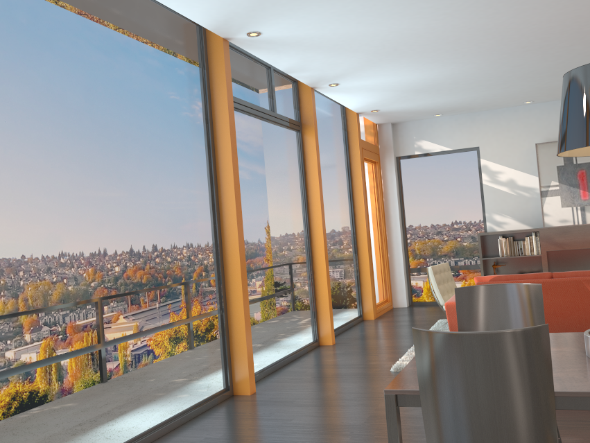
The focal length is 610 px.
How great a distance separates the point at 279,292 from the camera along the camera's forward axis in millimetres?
6599

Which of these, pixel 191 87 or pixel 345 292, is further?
pixel 345 292

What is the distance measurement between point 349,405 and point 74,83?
3.05m

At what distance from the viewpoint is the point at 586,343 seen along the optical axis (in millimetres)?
2623

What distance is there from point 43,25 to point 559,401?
3435 mm

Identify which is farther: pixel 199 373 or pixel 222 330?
pixel 222 330

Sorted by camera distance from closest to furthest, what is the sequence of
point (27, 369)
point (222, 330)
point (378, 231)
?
point (27, 369) → point (222, 330) → point (378, 231)

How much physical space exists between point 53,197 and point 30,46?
89cm

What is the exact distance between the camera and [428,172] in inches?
410

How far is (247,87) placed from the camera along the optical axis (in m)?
6.30

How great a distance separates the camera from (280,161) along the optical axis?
272 inches

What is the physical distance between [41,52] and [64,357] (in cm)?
181

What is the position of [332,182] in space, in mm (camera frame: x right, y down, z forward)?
(524, -543, 8569)

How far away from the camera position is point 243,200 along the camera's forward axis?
598 centimetres

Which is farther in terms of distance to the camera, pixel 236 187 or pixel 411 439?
pixel 236 187

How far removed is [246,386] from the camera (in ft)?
17.7

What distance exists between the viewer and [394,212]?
10.4 m

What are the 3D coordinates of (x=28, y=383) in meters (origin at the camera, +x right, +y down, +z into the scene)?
(-1.45, 0.88, 3.42)

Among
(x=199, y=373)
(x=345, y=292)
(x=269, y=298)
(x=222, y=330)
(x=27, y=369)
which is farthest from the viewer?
(x=345, y=292)

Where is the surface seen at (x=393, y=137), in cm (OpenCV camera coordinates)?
(170, -145, 1052)

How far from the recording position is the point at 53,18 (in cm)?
381

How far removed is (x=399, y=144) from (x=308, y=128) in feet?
11.2

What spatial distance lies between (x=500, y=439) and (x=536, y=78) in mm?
6870
